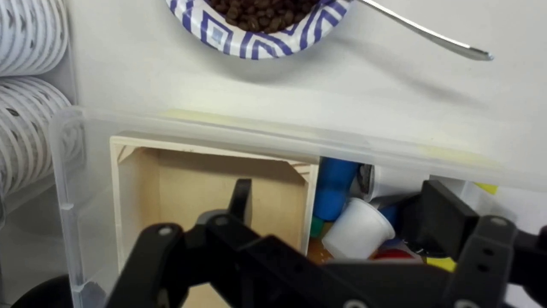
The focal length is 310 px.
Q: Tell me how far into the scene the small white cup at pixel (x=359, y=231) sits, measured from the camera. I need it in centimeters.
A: 25.6 cm
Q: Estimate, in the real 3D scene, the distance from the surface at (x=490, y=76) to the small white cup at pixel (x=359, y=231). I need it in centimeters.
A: 16.2 cm
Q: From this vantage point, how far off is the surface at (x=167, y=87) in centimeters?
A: 27.6 cm
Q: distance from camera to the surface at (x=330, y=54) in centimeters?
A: 25.5 cm
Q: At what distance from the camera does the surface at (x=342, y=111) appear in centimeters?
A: 27.0 cm
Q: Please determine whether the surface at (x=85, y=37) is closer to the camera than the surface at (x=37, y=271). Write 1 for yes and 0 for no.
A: 1
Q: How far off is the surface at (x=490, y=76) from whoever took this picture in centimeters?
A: 25.0 cm
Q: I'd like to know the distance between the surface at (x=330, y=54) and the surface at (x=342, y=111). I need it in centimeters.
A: 4.9 cm
